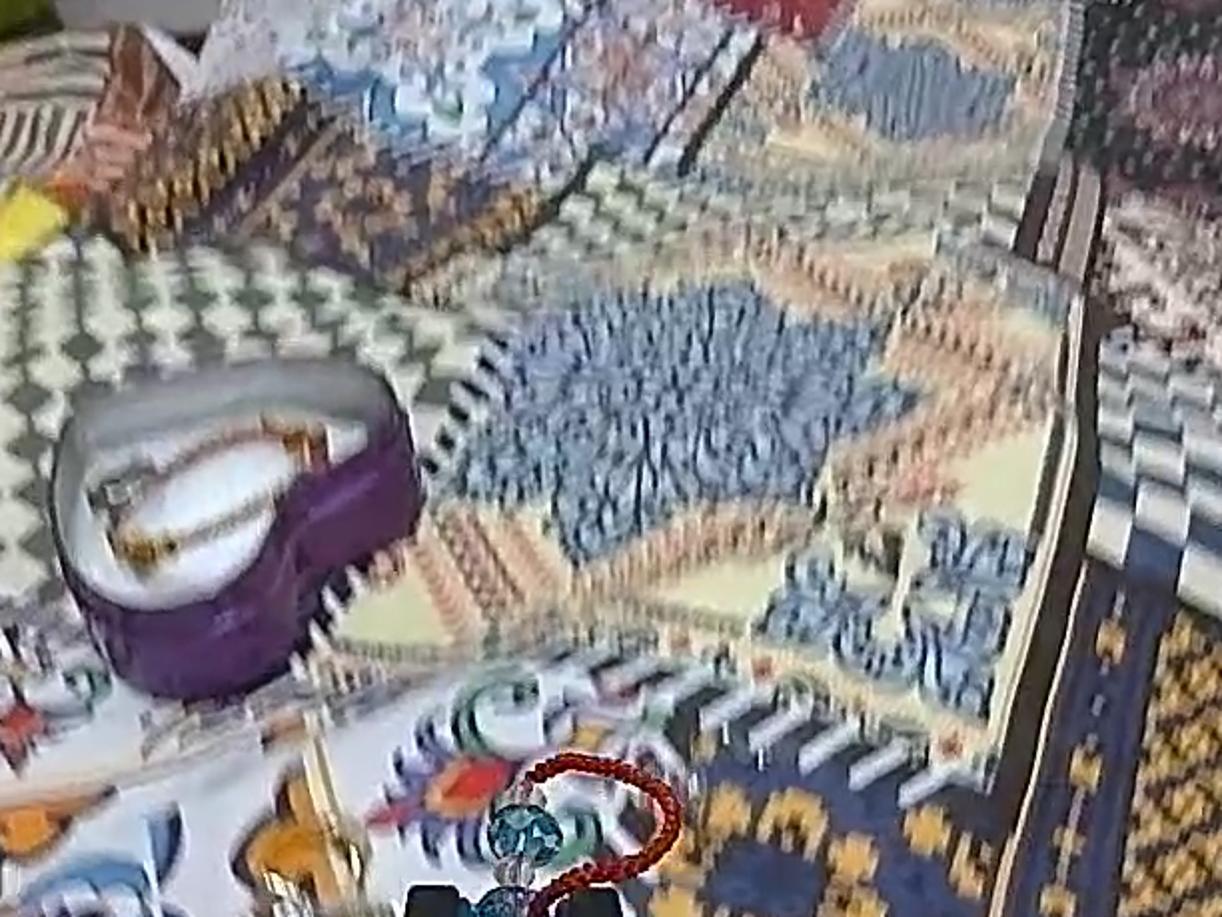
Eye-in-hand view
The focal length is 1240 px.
the purple heart-shaped box est. width (inches) ... 3.8
the purple heart-shaped box distance from viewpoint (inches) ... 11.3
